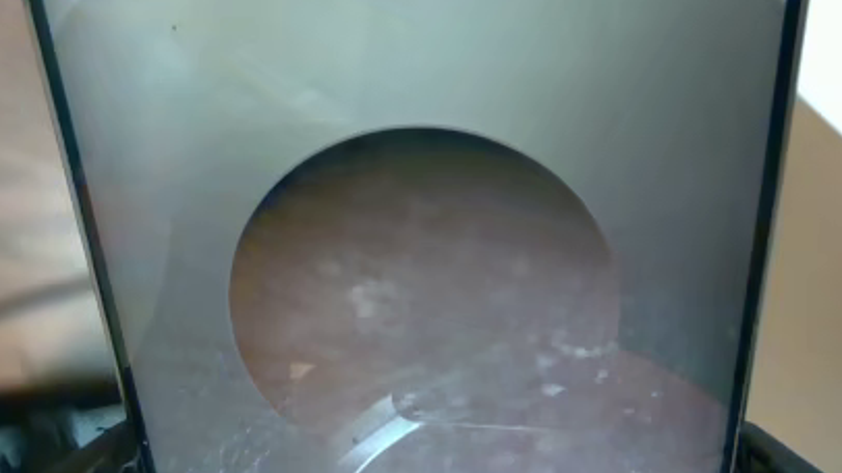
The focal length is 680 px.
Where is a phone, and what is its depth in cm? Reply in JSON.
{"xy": [422, 63], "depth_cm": 7.1}
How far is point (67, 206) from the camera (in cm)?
35.2
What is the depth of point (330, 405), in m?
0.09
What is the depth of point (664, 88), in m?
0.07
